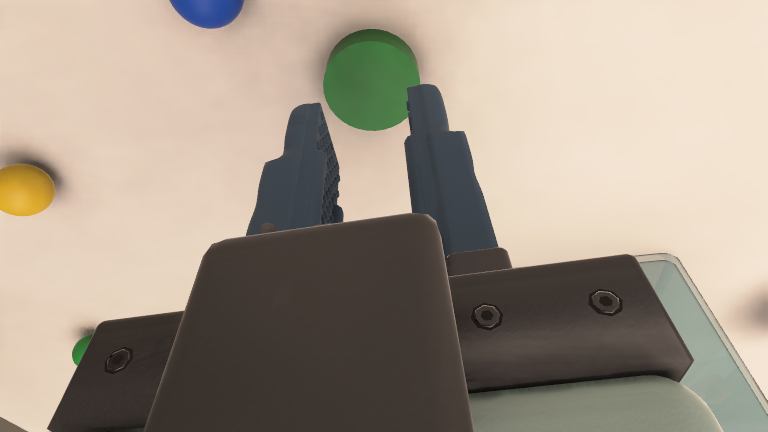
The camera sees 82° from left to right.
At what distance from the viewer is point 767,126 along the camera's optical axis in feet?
0.687

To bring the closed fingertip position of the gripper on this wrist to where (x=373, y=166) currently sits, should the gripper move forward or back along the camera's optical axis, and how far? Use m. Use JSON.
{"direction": "forward", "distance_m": 0.071}

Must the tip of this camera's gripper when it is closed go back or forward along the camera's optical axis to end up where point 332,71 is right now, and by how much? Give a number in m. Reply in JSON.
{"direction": "forward", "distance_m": 0.023}

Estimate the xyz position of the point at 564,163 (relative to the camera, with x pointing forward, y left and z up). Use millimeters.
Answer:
(225, -91, 26)

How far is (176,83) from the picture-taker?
0.194 meters

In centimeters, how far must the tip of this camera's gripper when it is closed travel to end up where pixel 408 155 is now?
4.0

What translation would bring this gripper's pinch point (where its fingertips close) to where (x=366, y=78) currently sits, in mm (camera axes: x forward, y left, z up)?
(25, 2, 25)

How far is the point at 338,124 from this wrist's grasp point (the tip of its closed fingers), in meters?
0.057

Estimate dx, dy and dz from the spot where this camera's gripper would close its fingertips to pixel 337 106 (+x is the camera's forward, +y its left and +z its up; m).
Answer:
(0.033, 0.015, 0.016)

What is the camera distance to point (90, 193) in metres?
0.238

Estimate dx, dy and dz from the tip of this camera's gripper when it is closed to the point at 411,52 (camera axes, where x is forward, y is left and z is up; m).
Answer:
(0.026, -0.016, 0.036)

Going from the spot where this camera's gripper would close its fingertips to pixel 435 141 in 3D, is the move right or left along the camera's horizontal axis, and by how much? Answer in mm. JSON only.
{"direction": "right", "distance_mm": 18}

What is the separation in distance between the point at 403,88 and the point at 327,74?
31 millimetres

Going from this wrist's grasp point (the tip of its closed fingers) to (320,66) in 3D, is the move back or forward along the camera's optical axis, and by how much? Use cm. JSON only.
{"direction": "forward", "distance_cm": 3.4}

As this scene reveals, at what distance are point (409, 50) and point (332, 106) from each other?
39mm

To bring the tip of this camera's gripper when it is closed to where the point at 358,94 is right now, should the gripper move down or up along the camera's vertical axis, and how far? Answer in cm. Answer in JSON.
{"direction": "up", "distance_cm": 2.0}

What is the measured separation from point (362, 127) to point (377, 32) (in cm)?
4.0

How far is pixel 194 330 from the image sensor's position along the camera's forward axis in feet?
0.161

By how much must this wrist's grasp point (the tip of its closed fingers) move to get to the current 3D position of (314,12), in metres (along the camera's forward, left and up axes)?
(0.018, 0.022, 0.049)

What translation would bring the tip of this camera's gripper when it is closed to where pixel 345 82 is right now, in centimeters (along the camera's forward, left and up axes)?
(2.6, 1.1, 2.4)
